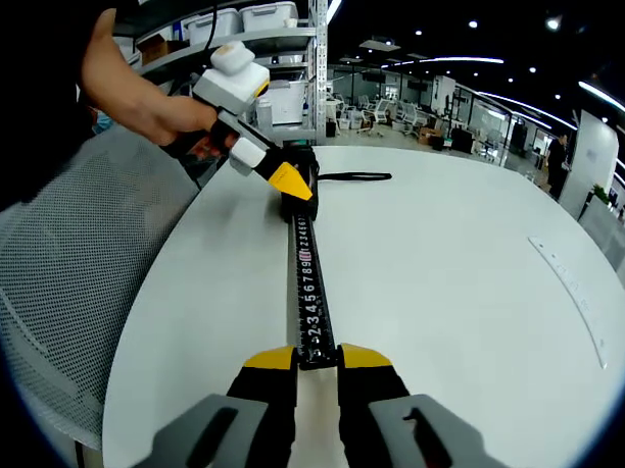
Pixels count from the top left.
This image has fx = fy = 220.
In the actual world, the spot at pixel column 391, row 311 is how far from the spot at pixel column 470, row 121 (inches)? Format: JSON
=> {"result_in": 259.9}
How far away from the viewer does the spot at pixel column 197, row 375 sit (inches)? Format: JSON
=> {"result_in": 4.7}
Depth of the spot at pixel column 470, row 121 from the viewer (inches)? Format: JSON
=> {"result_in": 162.8}
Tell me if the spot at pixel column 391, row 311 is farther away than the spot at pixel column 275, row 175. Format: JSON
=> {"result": false}
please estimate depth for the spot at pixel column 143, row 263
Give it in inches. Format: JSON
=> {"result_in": 8.9}
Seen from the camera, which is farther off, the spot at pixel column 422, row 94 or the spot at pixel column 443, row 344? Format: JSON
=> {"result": "spot at pixel column 422, row 94"}
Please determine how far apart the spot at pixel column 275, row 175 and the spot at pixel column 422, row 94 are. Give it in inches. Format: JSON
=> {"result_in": 269.8}
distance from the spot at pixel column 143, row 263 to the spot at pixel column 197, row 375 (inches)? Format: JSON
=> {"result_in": 7.5}
